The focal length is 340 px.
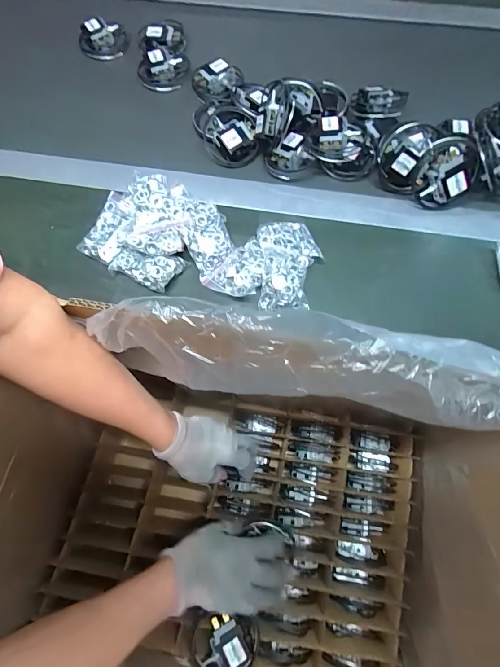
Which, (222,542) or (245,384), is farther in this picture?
(222,542)

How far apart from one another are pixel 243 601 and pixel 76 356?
0.33 m

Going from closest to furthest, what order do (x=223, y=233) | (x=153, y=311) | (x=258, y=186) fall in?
(x=153, y=311) < (x=223, y=233) < (x=258, y=186)

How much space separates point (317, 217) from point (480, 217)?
0.721 feet

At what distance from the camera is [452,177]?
0.43 metres

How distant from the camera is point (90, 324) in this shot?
0.956 feet

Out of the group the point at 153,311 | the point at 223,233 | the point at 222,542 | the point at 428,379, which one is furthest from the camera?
the point at 223,233

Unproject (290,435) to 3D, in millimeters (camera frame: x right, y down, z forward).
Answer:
(64, 161, 540)

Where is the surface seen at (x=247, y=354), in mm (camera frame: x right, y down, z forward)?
(-1, 15, 245)

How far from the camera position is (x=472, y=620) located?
30.9cm

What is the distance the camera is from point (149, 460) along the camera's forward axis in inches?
22.70

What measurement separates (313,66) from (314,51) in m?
0.04

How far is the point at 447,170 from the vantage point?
1.414 feet

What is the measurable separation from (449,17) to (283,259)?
61.7cm

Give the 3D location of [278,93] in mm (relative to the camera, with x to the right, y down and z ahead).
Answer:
(38, -321, 457)

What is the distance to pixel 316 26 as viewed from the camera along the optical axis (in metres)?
0.65

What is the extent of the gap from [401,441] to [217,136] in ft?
1.72

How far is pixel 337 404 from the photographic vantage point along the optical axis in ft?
1.75

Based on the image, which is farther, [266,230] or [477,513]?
[266,230]

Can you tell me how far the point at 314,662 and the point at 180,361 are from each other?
1.470 feet

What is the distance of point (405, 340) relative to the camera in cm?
22.2

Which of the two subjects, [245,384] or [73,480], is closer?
[245,384]

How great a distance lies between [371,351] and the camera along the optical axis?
0.732 ft
